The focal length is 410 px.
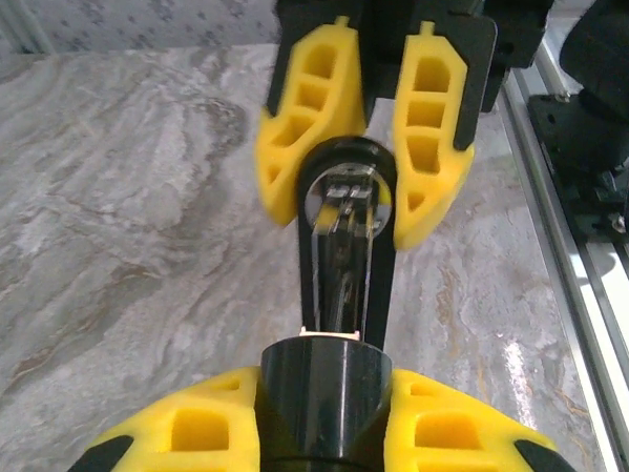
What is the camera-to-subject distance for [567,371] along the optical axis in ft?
0.92

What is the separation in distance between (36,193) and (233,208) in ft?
0.73

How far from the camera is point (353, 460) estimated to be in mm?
56

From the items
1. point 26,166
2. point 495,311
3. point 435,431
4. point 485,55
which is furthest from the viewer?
point 26,166

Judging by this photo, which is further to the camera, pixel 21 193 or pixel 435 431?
pixel 21 193

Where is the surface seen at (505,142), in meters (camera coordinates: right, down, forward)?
(0.198, -0.097, 0.426)

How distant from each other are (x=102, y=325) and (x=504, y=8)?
34.1cm

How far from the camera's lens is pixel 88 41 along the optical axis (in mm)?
691

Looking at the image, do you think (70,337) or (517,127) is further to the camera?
(517,127)

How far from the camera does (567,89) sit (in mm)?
470

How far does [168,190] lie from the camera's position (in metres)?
0.42

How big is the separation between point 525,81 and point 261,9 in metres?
0.39

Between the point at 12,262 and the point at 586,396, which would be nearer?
the point at 586,396

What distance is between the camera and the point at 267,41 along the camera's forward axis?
2.152ft

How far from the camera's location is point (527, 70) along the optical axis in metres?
0.50

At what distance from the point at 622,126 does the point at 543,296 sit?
0.517ft

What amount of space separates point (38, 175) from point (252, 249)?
0.916 feet

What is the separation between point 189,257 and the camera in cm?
36.8

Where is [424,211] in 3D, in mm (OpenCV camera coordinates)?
(34, -7, 126)

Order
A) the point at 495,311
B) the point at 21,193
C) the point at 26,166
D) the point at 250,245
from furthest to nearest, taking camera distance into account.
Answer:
the point at 26,166, the point at 21,193, the point at 250,245, the point at 495,311

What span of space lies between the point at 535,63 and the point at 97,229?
0.54 metres

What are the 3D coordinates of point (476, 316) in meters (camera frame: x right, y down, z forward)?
(0.123, 0.061, 0.311)

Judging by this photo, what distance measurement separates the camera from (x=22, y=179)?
453mm
